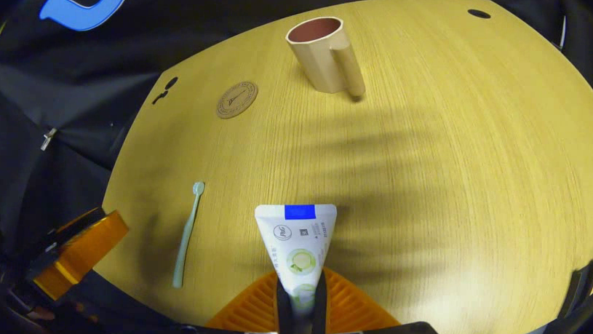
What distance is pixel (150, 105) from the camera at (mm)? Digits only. 617
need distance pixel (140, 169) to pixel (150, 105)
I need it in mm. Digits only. 299
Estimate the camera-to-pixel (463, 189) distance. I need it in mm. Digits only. 188
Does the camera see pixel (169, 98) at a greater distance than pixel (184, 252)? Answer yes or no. Yes.
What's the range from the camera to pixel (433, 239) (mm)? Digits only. 182
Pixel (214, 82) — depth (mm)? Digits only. 486
